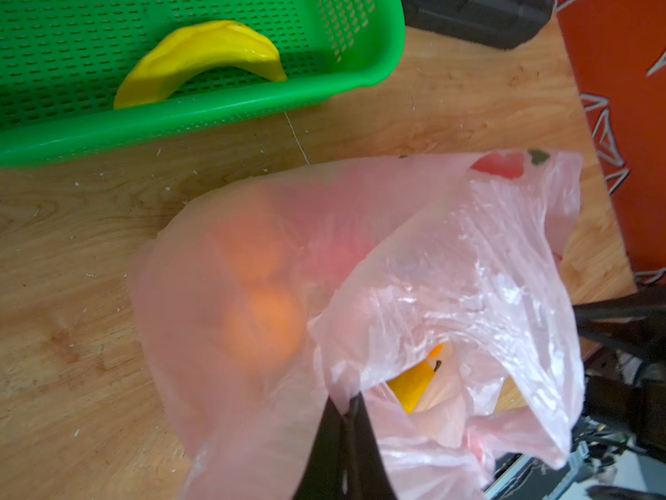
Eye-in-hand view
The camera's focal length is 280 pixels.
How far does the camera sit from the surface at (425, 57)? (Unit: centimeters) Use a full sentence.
The estimated depth of the surface at (425, 57) from the camera is 36.9 cm.
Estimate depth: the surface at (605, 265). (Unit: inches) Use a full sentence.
From the viewpoint of this photo, the surface at (605, 265) is 18.7 in away.
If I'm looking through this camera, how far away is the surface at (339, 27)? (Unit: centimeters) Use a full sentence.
Along the camera's viewing axis, the surface at (339, 27) is 28.3 cm out.
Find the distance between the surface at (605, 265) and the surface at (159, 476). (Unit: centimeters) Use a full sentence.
The segment joining the surface at (605, 265) and the surface at (159, 476) has a length of 67.9 cm.
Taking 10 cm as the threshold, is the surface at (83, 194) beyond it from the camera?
yes
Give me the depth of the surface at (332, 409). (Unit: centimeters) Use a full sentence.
In this image, the depth of the surface at (332, 409) is roughly 8.3 cm.
